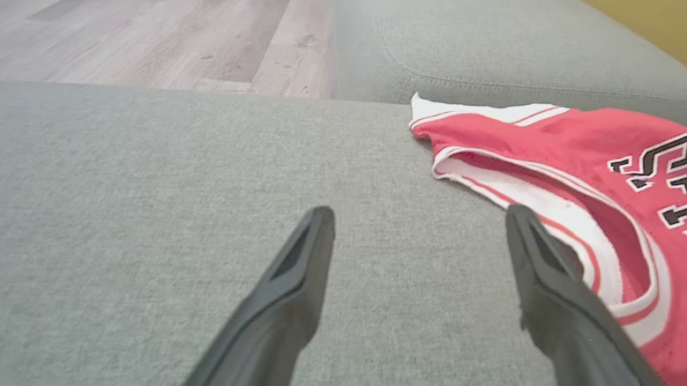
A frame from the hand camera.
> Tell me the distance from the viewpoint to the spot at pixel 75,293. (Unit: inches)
7.6
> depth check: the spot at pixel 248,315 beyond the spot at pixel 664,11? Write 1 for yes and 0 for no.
0
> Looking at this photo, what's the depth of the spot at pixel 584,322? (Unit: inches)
2.7
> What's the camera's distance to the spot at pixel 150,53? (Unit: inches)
51.3
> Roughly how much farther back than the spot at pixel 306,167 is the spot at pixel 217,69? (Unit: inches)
38.7
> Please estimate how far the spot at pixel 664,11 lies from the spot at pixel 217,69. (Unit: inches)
43.4
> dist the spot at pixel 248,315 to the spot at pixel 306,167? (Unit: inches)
7.7
